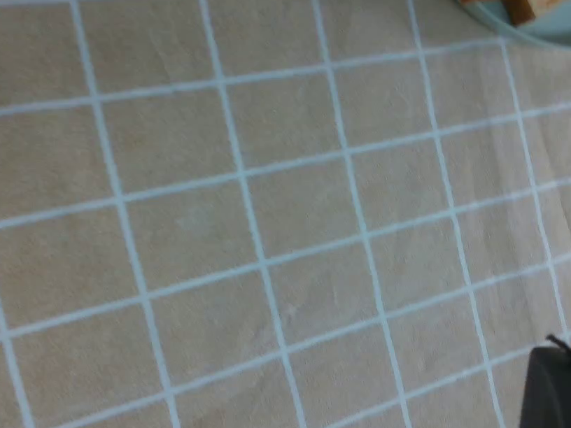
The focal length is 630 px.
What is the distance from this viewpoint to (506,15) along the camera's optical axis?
0.31m

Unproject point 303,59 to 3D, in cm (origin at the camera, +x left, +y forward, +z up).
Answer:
(-0.8, 27.2, 6.6)

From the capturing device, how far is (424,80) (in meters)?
0.30

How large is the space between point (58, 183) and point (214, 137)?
6.1 cm

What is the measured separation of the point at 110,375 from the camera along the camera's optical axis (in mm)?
237

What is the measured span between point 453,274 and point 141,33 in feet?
0.57

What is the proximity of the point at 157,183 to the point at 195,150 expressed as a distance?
2.0 centimetres

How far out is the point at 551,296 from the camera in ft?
1.05

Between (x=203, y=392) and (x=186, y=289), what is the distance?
1.62 inches

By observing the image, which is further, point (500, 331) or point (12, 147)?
point (500, 331)

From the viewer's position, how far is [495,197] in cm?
31.1

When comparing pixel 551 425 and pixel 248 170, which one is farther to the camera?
pixel 248 170

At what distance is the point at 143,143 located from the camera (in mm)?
246

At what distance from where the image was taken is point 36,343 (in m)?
0.23

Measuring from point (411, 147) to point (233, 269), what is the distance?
0.10 m

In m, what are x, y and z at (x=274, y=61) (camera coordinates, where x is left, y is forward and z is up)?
(0.004, 0.267, 0.064)

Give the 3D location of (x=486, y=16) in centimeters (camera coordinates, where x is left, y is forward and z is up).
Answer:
(-9.5, 29.8, 9.4)

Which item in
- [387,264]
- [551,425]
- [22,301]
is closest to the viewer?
[551,425]

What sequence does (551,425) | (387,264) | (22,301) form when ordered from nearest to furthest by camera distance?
(551,425), (22,301), (387,264)

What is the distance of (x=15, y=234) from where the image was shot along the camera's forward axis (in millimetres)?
228

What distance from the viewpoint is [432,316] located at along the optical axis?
29.3 centimetres

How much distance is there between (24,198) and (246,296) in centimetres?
8.9

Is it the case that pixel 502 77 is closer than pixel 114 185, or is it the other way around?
pixel 114 185
